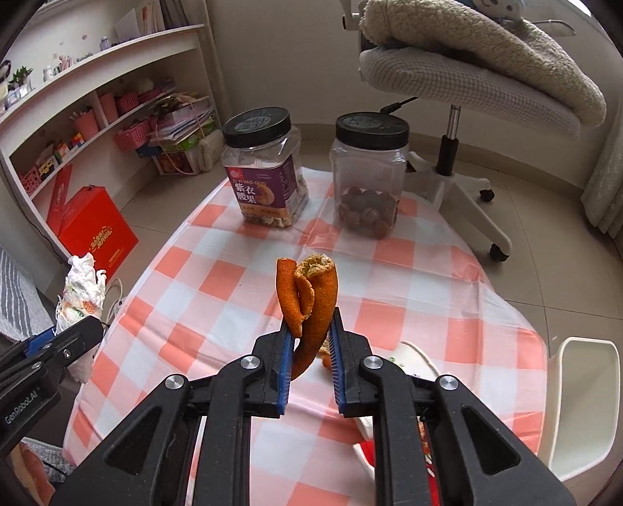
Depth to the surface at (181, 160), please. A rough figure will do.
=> 42 in
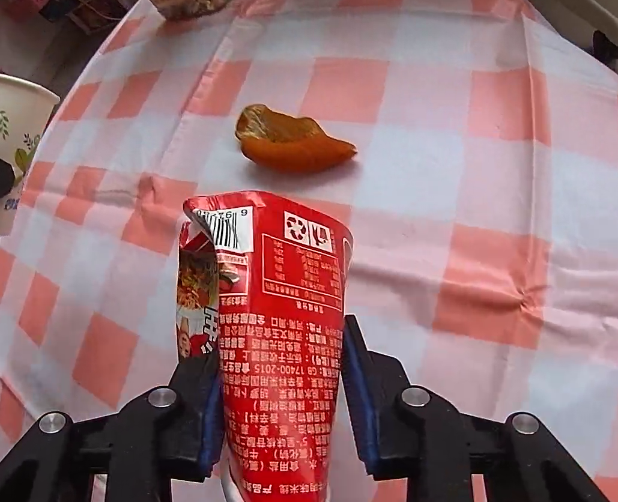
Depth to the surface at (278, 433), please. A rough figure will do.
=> 3 in
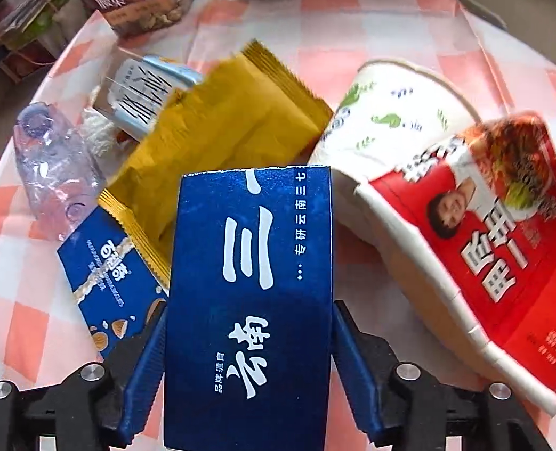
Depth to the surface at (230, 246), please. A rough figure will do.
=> 4 in
